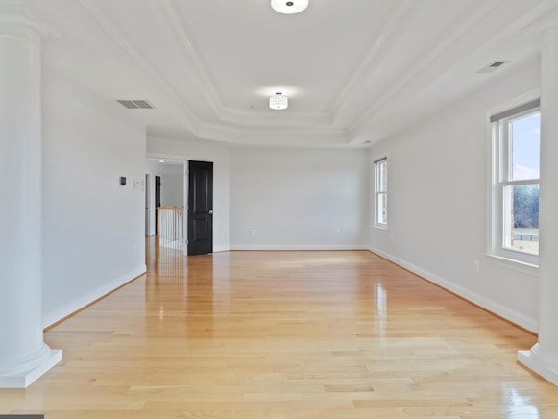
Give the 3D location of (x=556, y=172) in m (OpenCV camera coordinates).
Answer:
(1.87, -0.25, 2.24)

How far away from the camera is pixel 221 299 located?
4.07m

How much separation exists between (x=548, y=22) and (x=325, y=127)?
4.82 meters

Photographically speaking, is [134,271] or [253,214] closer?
[134,271]

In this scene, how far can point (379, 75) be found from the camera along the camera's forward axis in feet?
13.4

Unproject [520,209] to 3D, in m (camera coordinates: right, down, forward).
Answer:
(2.49, 0.01, 3.42)

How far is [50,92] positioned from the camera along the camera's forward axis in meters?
3.19

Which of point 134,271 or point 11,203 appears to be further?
point 134,271

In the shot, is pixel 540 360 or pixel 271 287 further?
pixel 271 287

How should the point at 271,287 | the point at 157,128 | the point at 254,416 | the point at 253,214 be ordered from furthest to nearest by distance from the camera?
the point at 253,214 > the point at 157,128 > the point at 271,287 > the point at 254,416

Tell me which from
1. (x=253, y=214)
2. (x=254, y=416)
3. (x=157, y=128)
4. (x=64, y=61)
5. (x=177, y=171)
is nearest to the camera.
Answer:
(x=254, y=416)

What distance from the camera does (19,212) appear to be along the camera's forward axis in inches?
86.5

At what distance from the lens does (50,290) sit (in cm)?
319

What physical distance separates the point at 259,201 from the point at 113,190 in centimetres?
395

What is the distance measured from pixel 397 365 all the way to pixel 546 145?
188cm

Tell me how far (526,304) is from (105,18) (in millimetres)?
4420

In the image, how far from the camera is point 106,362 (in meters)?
2.45

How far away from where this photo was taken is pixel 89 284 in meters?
3.86

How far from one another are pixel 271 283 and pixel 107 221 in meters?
2.41

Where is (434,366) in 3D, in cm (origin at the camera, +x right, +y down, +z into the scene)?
(113, 115, 242)

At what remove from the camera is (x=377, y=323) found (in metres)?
3.27

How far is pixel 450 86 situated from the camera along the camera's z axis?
12.1 feet

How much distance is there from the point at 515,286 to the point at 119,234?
4.79 meters
